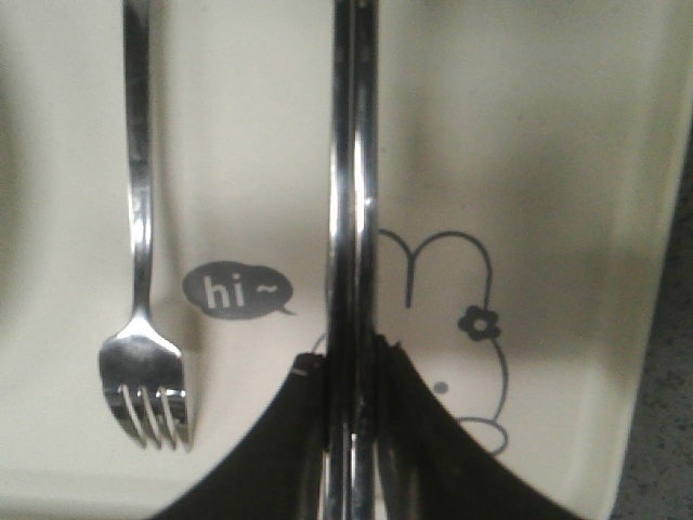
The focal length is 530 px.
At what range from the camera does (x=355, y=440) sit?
11.4 centimetres

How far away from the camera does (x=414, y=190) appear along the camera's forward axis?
0.482ft

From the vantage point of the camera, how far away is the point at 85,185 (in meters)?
0.150

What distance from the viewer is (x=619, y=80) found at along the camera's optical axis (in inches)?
5.40

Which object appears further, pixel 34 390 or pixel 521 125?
pixel 34 390

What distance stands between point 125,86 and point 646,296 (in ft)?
0.503

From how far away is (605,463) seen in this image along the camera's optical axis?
0.165 metres

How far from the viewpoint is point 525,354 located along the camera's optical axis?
0.156 m

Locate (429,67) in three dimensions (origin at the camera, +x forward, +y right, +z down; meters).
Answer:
(0.139, 0.022, -0.047)

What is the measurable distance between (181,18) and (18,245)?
0.261ft

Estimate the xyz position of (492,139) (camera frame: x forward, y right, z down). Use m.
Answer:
(0.143, 0.040, -0.029)

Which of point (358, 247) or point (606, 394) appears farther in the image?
point (606, 394)

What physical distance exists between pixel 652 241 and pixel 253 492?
5.11 inches

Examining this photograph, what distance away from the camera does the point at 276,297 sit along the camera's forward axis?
157mm

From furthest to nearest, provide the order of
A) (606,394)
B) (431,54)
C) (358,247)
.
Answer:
(606,394), (431,54), (358,247)

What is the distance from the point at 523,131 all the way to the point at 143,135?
0.101m

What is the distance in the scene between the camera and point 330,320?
119 mm

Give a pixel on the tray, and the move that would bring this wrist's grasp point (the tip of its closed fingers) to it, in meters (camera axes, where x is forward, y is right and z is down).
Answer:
(519,98), offset (0.023, 0.043, -0.071)
